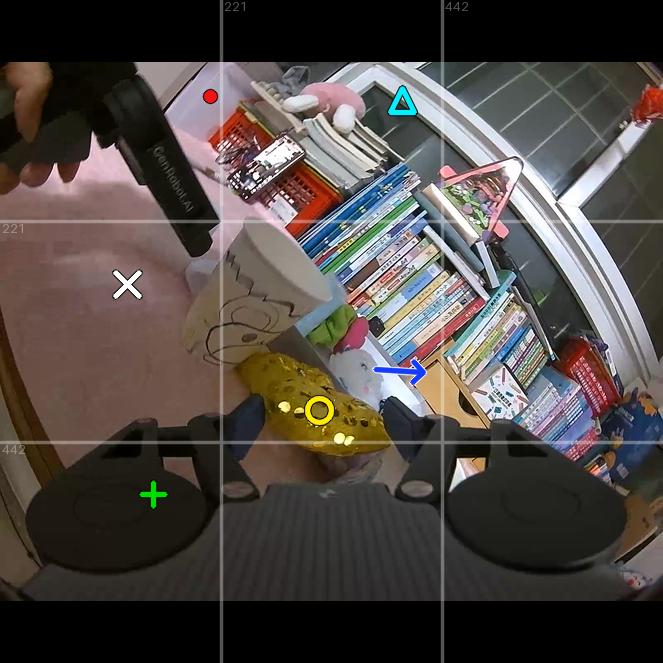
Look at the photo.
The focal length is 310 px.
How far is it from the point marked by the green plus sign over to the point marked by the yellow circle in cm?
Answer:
11.3 centimetres
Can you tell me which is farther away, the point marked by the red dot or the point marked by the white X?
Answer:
The point marked by the red dot
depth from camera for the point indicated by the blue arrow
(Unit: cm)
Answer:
60.2 centimetres
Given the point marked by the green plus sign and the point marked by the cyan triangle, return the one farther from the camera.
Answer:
The point marked by the cyan triangle
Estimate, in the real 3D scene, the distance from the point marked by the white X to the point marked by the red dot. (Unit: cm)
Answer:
62.8 centimetres
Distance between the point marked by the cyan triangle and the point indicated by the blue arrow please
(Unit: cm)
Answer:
78.3 centimetres
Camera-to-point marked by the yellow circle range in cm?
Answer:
15.8 centimetres
